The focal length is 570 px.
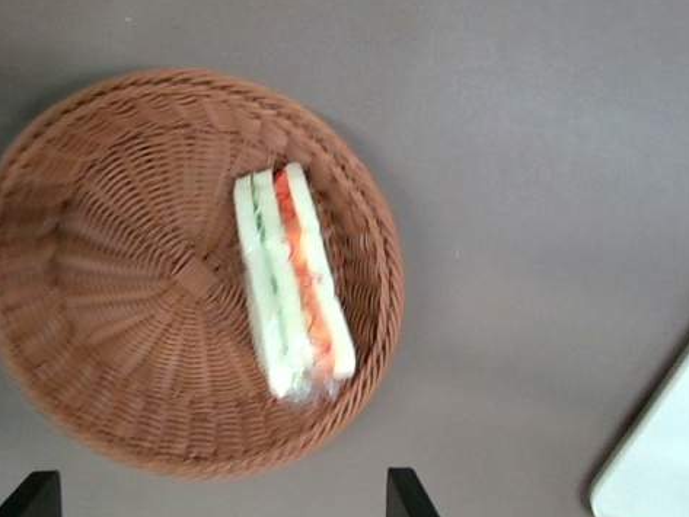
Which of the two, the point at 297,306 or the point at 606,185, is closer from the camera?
the point at 297,306

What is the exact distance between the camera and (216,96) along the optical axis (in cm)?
34.9

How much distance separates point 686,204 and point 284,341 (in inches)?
12.28

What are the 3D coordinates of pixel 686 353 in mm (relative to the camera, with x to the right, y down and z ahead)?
(264, 73, 455)

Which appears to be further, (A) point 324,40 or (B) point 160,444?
(B) point 160,444

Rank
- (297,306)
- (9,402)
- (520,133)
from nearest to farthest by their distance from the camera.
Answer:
1. (297,306)
2. (520,133)
3. (9,402)

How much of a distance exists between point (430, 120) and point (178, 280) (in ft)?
0.696

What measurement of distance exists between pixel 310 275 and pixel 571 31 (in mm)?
242

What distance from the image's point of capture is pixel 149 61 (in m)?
0.378

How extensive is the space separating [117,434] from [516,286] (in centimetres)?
31.8

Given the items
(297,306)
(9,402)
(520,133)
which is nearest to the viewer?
(297,306)

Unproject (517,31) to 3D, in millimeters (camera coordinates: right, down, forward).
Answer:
(115, -152, 384)

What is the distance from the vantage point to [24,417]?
452mm

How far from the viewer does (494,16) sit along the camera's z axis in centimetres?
38.1

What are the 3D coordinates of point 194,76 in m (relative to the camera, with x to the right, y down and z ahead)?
(-0.092, -0.111, 0.339)

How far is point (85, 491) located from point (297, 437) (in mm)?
216

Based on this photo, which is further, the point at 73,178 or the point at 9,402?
the point at 9,402

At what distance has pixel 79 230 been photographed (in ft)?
1.285

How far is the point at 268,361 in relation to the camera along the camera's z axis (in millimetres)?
308

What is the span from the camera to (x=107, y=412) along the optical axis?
0.411 meters

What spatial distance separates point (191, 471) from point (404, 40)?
1.114ft

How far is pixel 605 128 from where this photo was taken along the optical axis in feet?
1.329

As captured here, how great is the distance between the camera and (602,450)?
48.0 cm
